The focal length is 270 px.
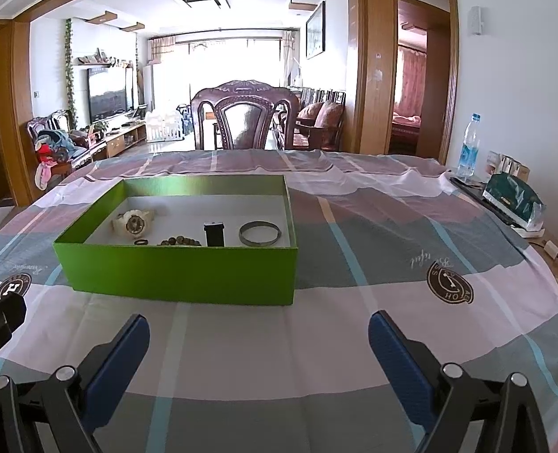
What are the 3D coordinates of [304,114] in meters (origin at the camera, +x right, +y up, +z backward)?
(0.340, 1.415, -3.235)

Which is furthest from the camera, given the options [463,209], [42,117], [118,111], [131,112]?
[131,112]

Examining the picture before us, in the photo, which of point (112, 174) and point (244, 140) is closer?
point (112, 174)

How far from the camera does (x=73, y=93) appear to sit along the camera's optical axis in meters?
2.715

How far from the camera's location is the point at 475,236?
42.3 cm

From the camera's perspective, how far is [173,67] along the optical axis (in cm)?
475.2

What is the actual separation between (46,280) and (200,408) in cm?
29.1

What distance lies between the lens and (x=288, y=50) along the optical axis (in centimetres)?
486.6

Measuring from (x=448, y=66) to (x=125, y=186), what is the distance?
3341 millimetres

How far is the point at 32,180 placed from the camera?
2169 mm

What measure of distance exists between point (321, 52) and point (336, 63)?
30.79 inches

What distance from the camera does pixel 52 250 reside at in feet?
1.098

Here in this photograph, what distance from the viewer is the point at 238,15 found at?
394.0 centimetres

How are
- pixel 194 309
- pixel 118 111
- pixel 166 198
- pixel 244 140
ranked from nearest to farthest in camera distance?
pixel 194 309, pixel 166 198, pixel 244 140, pixel 118 111

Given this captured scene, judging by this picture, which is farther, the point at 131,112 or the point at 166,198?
the point at 131,112

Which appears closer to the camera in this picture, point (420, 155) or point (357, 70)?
point (357, 70)

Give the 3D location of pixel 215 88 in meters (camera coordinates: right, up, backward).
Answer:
(-0.256, 0.582, -1.017)

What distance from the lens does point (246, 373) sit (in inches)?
8.20

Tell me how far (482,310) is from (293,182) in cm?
45.7

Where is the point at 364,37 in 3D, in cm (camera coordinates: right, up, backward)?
(73.5, 156.6, -178.7)

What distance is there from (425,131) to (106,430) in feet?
11.934

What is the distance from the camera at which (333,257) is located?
0.363m

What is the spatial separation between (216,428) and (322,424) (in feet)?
0.265
